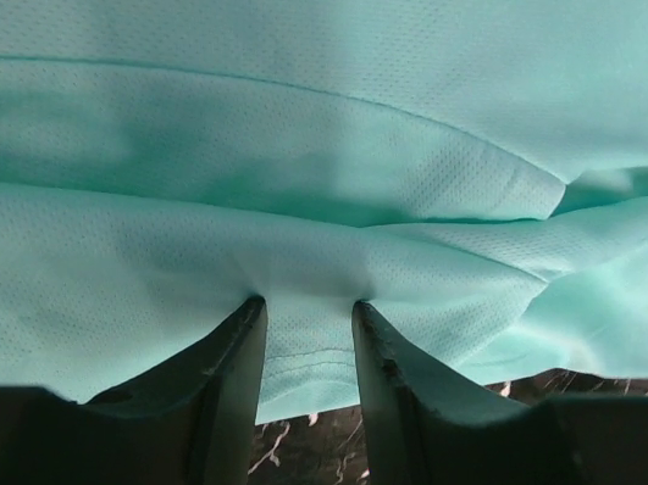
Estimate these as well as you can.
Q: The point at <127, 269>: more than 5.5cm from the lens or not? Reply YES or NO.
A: YES
